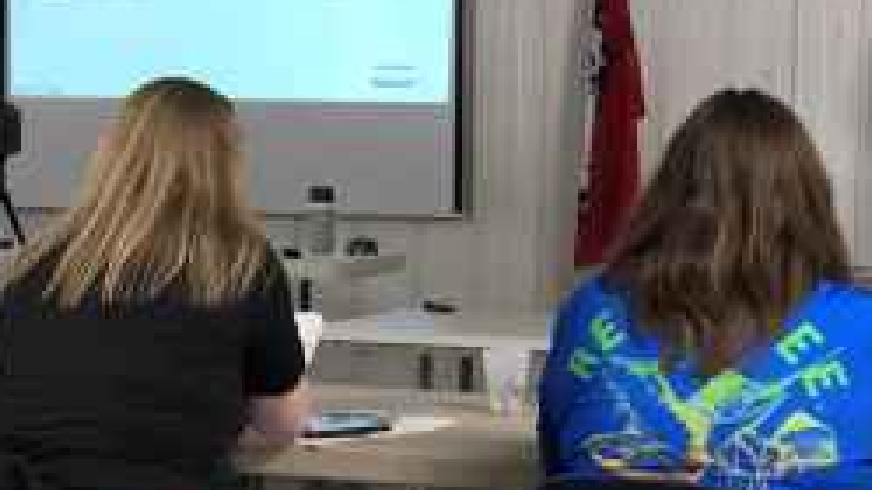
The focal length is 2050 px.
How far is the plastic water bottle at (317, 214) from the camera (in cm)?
687.5
